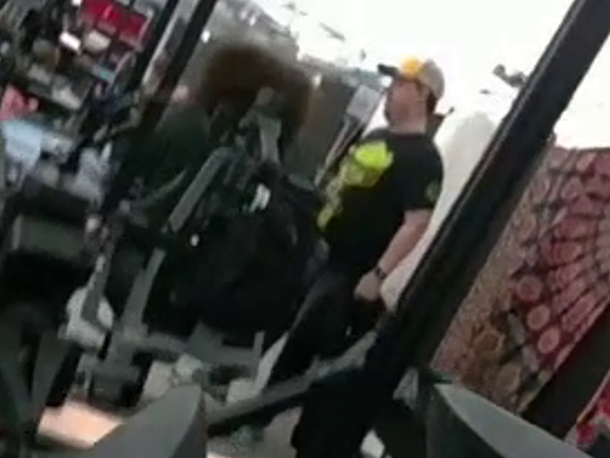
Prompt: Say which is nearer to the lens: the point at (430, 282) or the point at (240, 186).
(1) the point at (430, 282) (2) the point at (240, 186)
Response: 1

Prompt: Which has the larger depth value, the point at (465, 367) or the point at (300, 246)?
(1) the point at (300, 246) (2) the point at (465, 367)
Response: 2

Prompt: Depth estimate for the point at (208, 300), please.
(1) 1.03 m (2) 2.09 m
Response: 2

